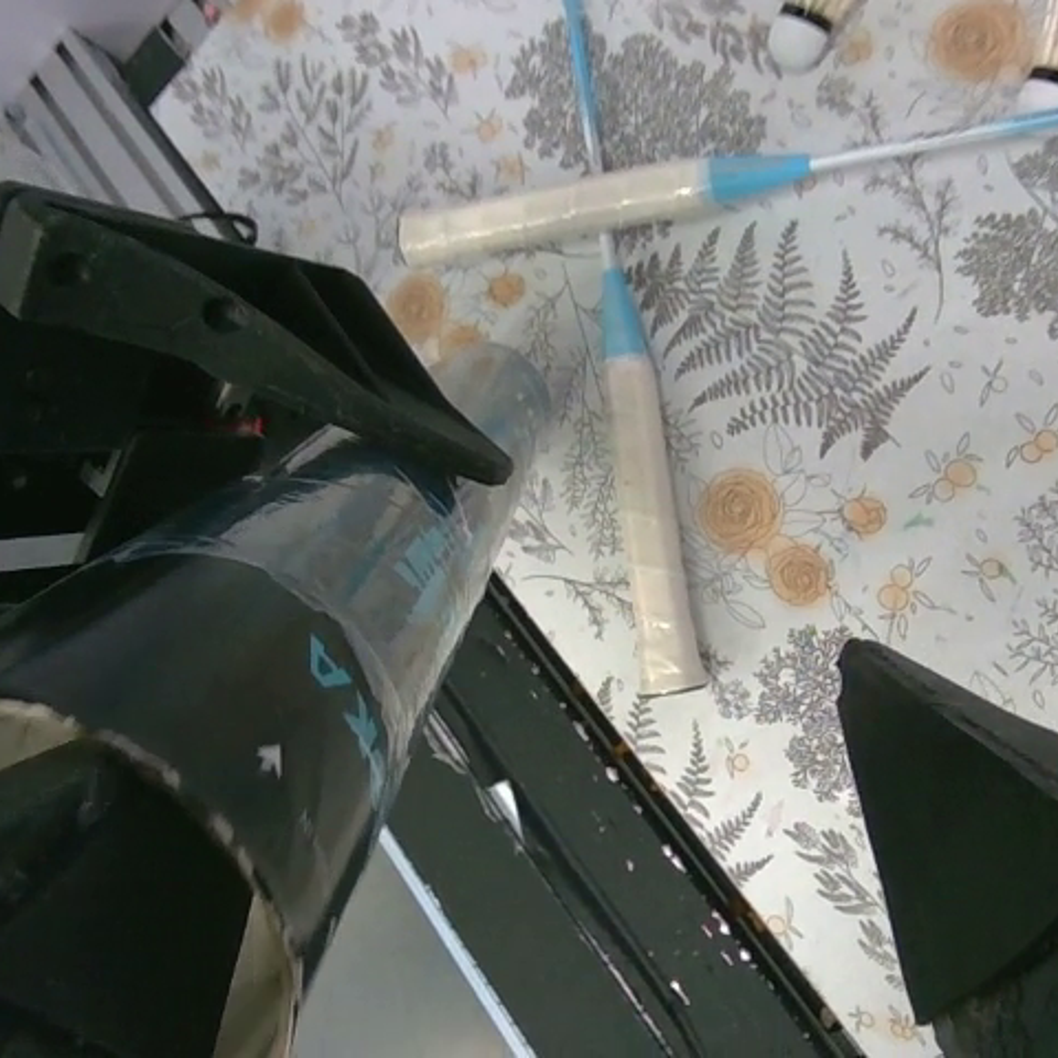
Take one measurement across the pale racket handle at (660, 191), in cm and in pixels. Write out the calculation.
True size ≈ 20.0 cm
Endpoints: (400, 242), (807, 163)
Size in the image = √((807 − 400)² + (242 − 163)²) = 415 px
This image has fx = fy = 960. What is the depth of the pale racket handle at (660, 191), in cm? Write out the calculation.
Distance from the camera = focal length × true size ÷ size in the image = 960 × 20.0 ÷ 415 = 46.3 cm
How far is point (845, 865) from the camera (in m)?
0.417
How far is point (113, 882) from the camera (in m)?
0.090
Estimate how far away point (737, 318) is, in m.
0.457
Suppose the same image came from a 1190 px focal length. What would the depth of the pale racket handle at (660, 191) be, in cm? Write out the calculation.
Distance from the camera = focal length × true size ÷ size in the image = 1190 × 20.0 ÷ 415 = 57.3 cm
